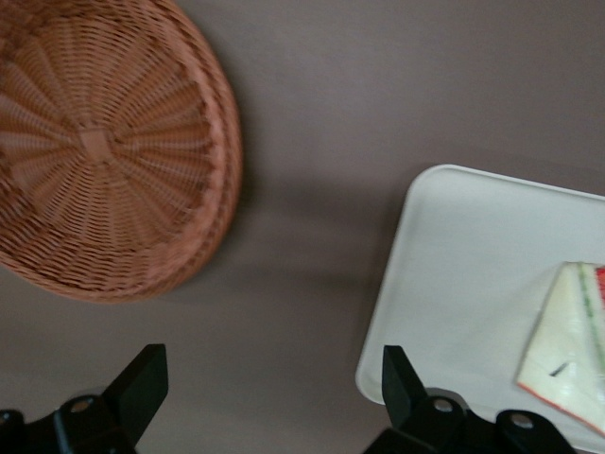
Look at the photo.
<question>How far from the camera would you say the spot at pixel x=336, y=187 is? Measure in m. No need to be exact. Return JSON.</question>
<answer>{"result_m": 0.35}</answer>
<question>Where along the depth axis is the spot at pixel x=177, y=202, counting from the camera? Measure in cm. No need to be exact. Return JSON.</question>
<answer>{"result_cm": 36}</answer>
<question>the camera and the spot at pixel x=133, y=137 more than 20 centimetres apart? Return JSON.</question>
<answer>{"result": true}</answer>
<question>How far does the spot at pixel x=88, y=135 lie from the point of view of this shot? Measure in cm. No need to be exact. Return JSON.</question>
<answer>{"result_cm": 35}</answer>
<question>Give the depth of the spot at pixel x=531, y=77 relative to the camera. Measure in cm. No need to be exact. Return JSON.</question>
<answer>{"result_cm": 31}</answer>
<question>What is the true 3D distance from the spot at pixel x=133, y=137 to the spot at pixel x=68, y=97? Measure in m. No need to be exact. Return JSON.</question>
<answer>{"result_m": 0.07}</answer>
